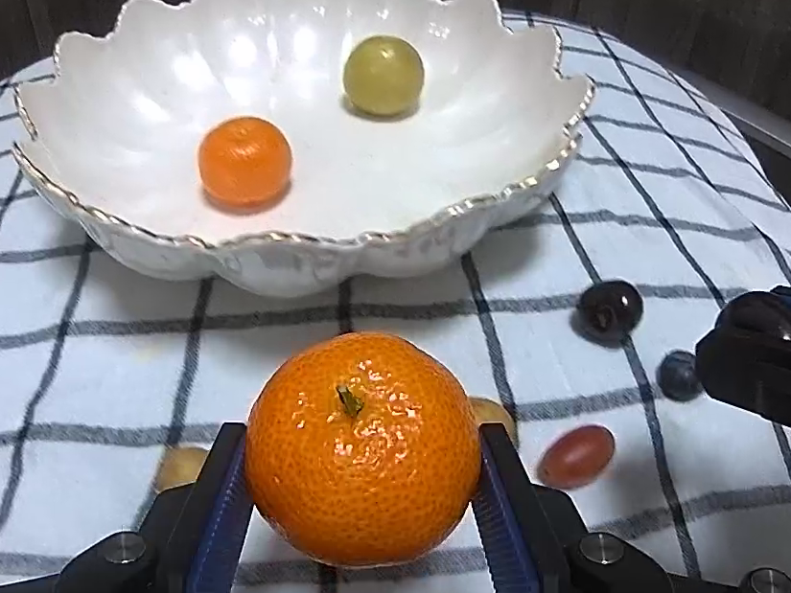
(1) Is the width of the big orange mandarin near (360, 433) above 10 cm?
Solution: no
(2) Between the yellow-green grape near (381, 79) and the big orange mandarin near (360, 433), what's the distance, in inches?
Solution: 10.1
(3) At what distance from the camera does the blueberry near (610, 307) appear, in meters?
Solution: 0.221
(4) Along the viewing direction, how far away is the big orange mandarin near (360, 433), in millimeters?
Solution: 97
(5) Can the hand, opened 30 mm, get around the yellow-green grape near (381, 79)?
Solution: no
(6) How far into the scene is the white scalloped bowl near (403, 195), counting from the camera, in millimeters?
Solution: 286
